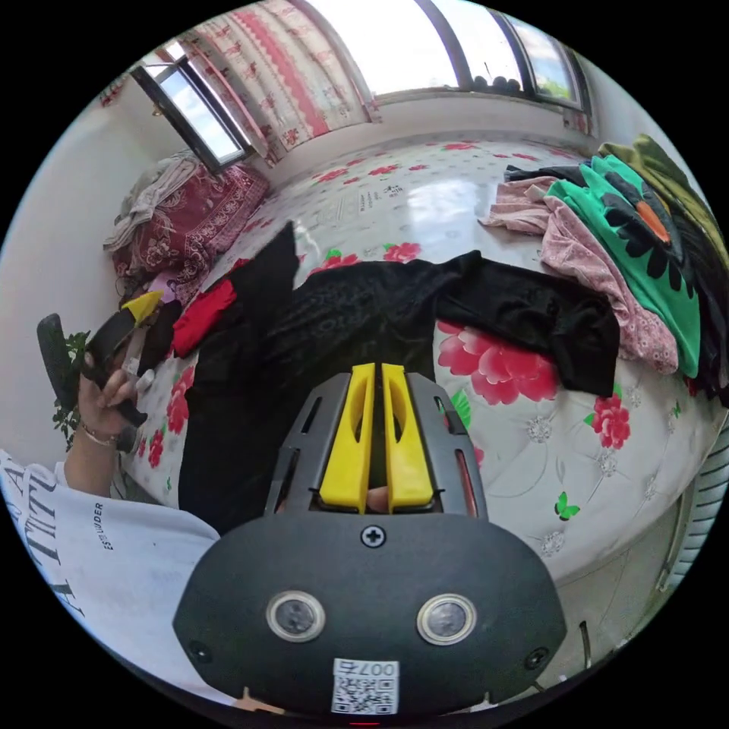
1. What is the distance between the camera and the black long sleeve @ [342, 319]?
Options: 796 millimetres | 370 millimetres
370 millimetres
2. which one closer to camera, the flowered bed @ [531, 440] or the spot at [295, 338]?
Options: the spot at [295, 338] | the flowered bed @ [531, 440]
the flowered bed @ [531, 440]
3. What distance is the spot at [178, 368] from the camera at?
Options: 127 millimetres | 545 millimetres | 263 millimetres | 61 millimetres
545 millimetres
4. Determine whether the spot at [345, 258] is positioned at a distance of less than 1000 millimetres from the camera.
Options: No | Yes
Yes
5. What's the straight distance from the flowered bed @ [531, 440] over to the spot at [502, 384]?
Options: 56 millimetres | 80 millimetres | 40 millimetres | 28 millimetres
80 millimetres
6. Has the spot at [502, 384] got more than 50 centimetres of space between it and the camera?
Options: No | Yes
No
